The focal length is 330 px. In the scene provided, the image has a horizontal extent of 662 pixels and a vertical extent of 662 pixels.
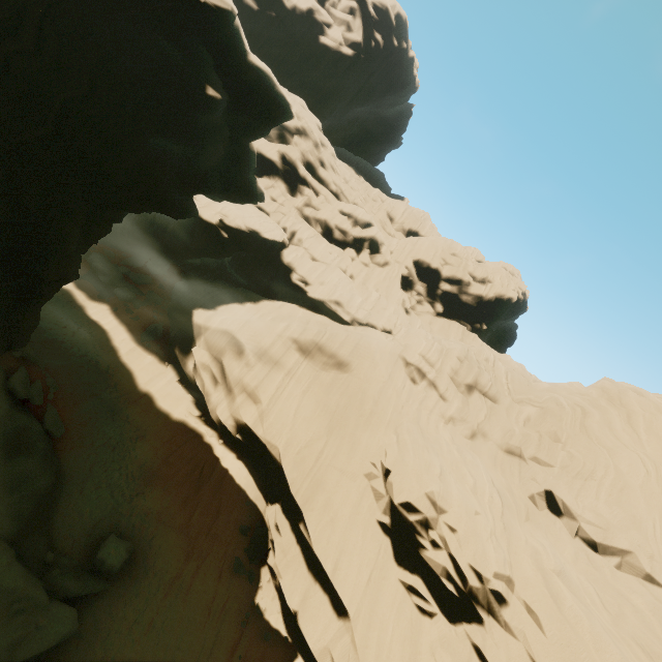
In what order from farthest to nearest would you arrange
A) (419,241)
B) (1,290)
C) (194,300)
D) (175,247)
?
1. (419,241)
2. (175,247)
3. (194,300)
4. (1,290)

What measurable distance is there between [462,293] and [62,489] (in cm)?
3683

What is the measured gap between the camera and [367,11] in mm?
50844

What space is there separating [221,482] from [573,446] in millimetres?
21281

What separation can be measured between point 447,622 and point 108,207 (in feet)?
73.1

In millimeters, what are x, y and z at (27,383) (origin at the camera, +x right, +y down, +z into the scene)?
(-13321, 2292, 14523)

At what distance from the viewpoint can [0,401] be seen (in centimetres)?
1295

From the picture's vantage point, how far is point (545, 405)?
2252cm

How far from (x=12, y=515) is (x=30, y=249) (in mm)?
9525

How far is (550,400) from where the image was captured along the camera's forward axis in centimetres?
2273

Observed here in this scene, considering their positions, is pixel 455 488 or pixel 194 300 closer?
pixel 455 488

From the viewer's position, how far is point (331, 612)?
49.7 feet

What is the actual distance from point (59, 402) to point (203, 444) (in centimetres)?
791

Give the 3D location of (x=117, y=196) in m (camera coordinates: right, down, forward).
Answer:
(-7.80, -4.93, 12.09)

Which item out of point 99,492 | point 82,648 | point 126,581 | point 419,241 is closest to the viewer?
point 82,648

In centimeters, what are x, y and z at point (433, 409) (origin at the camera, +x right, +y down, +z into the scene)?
(699, 530, 2248)

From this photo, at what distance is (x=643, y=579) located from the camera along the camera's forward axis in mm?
15750

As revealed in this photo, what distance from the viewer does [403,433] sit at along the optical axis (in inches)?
772

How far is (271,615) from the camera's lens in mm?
16156

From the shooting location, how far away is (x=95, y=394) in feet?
63.6

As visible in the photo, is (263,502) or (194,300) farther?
(194,300)

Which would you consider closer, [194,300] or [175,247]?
[194,300]

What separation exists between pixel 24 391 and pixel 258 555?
13582 millimetres
